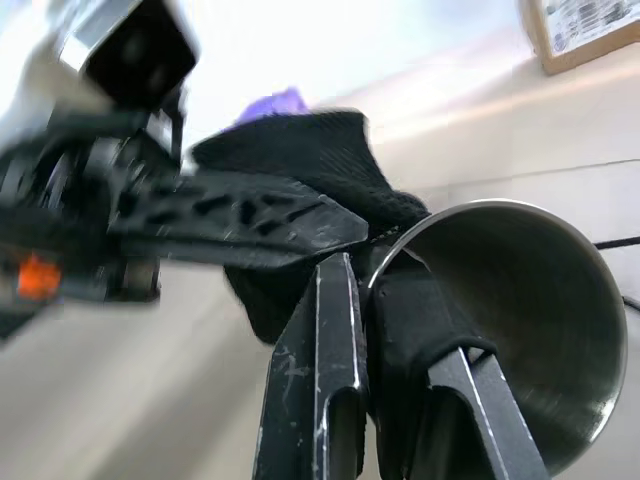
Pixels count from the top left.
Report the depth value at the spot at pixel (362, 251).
It's about 8.9 centimeters away.
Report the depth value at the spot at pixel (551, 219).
It's about 9.2 centimeters away.
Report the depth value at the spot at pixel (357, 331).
It's about 6.2 centimeters away.
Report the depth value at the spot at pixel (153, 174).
It's about 13.3 centimeters away.
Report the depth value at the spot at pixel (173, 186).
It's about 12.5 centimeters away.
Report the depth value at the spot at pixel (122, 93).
It's about 13.5 centimeters away.
